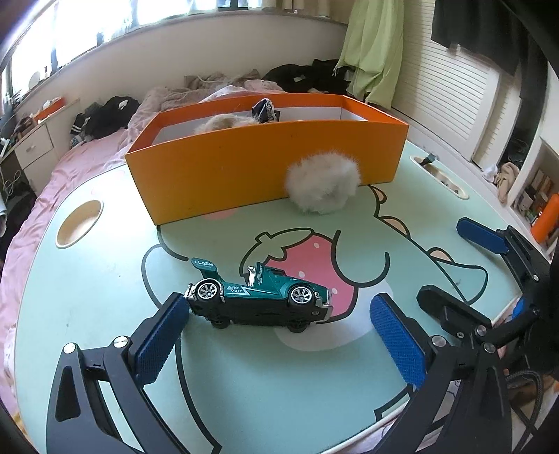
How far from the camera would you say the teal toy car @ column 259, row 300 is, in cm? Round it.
Approx. 9 cm
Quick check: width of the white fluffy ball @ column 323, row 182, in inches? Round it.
Approx. 2 in
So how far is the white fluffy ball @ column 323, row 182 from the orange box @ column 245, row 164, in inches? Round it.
Approx. 2 in
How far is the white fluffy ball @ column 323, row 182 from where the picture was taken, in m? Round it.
Approx. 0.15 m
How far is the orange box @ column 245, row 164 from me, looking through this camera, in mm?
Approx. 145 mm
